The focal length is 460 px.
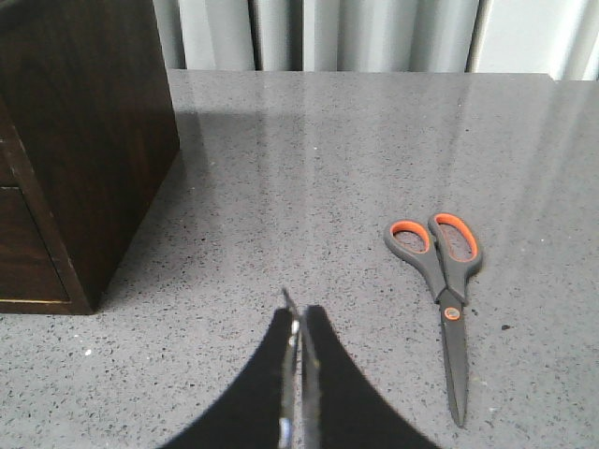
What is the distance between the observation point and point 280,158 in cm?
51.7

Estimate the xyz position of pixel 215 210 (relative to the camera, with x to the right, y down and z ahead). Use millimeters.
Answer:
(-84, -4, 441)

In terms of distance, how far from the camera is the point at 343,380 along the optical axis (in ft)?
0.264

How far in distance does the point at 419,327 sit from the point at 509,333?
0.061 metres

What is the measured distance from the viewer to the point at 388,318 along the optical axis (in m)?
0.335

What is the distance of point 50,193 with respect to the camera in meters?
0.280

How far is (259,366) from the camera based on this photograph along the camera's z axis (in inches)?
3.42

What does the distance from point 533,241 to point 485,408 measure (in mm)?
176

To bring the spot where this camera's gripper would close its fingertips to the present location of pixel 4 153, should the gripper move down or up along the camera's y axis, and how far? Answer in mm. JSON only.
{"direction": "up", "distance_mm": 65}

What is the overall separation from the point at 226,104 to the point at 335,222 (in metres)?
0.293

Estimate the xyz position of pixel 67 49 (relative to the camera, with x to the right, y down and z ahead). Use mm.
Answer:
(-149, -105, 293)

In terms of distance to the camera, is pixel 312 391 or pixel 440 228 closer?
pixel 312 391

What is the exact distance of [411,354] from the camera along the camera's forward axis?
1.018ft

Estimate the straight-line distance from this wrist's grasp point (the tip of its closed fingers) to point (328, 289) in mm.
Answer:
242

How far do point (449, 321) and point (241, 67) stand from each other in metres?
0.548

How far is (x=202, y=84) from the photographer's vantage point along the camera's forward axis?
68.1cm

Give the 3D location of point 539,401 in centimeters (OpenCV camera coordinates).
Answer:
(14.5, 11.4, 28.3)

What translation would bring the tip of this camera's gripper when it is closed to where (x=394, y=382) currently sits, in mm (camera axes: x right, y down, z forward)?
(58, 75, 177)

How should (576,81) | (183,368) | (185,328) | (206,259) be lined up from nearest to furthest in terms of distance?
(183,368) → (185,328) → (206,259) → (576,81)

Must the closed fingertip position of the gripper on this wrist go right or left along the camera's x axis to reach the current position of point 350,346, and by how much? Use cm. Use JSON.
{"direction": "right", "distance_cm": 3.2}

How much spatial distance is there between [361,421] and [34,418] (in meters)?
0.286

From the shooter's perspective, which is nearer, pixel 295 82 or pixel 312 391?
pixel 312 391

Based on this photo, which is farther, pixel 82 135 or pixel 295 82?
pixel 295 82

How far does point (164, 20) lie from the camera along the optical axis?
2.313 ft

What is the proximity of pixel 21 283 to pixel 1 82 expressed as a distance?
5.94 inches

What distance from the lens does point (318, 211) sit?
17.19 inches

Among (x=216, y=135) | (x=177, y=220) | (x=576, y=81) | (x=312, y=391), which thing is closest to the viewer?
(x=312, y=391)
